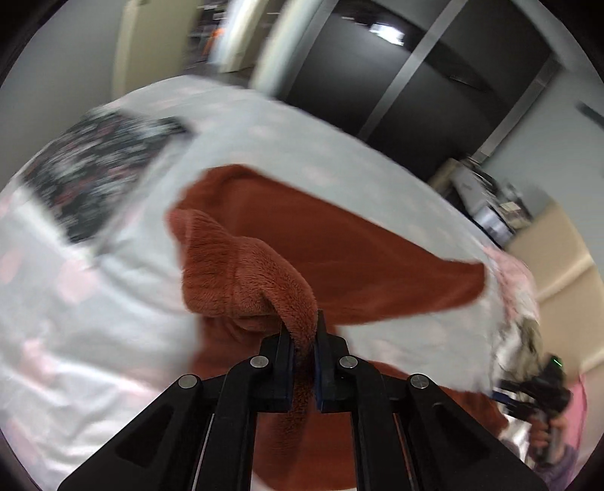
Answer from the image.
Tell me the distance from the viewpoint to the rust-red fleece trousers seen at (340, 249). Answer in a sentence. The camera is separated from the rust-red fleece trousers seen at (340, 249) by 16.8 inches.
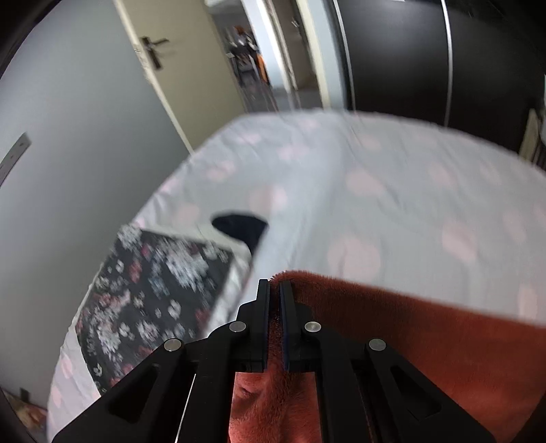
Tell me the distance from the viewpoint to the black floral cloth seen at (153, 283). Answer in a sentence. The camera is separated from the black floral cloth seen at (153, 283) by 9.3 inches.
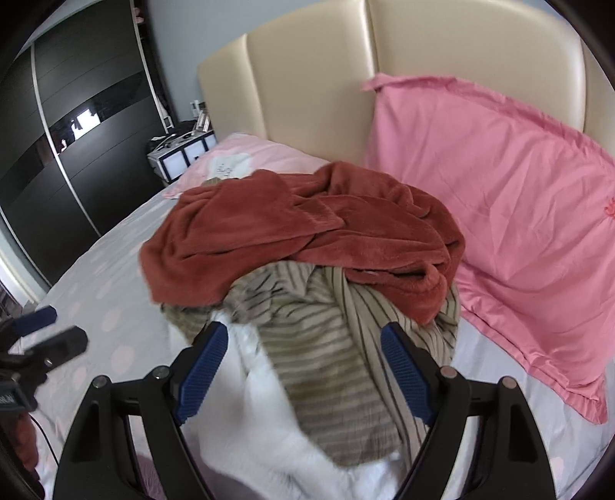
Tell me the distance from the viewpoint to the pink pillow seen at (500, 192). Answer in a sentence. The camera is separated from the pink pillow seen at (500, 192) by 9.7 inches.
